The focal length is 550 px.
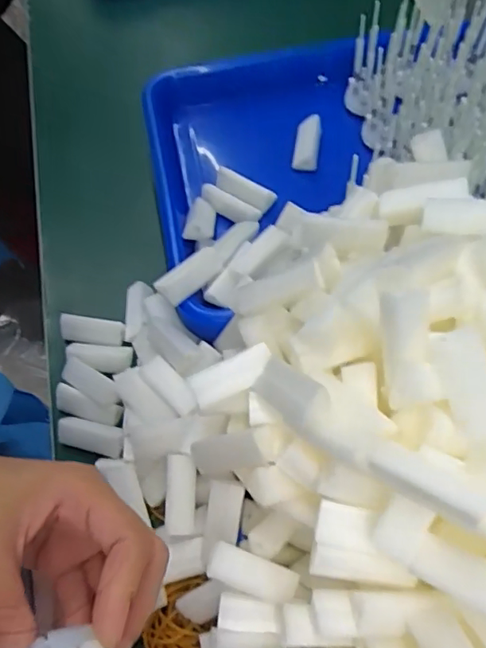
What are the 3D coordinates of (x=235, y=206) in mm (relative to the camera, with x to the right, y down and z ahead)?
(-6, -86, 420)

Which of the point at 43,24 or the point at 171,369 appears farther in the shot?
the point at 43,24

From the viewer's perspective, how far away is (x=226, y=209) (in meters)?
0.421

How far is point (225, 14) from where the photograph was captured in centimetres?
67.5

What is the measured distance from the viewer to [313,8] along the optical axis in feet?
2.112

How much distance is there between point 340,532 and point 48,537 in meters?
0.141

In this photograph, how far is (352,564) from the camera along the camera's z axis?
0.228 m

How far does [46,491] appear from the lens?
236 mm

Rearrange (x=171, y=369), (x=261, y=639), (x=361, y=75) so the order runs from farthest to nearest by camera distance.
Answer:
(x=361, y=75) > (x=171, y=369) > (x=261, y=639)

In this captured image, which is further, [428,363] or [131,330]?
[131,330]

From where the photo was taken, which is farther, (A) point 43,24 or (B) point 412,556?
(A) point 43,24

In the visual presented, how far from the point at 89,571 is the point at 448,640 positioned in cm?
16.0

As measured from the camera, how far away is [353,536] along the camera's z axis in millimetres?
228

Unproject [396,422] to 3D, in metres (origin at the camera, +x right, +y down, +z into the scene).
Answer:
(0.067, 0.043, 0.241)

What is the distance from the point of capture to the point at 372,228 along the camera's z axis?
0.993 feet

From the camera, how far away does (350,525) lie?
0.230 meters

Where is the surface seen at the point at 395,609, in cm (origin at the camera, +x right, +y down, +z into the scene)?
(6.4, 11.9, 22.2)

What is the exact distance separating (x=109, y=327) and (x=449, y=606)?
283 millimetres

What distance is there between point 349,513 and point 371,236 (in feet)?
0.490

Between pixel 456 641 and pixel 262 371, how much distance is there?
0.461 ft

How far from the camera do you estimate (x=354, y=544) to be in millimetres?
227

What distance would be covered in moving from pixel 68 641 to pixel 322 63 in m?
0.461

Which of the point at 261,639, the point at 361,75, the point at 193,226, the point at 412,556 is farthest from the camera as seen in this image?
the point at 361,75
